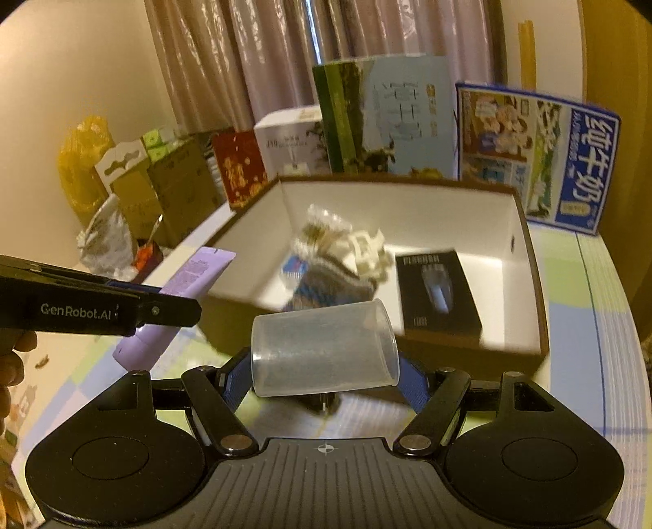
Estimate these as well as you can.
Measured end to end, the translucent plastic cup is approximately 6.3 cm.
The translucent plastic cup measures 3.8 cm across.
